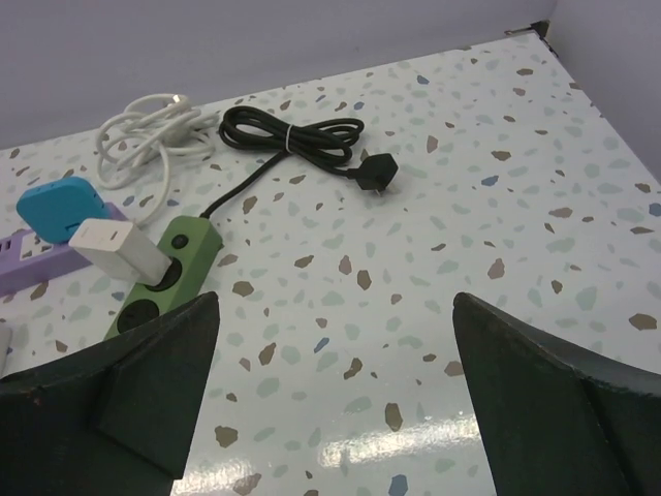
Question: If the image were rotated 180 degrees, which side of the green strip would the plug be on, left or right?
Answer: left

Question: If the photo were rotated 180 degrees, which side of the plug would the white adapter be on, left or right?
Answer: right

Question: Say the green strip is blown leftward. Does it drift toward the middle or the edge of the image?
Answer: the edge

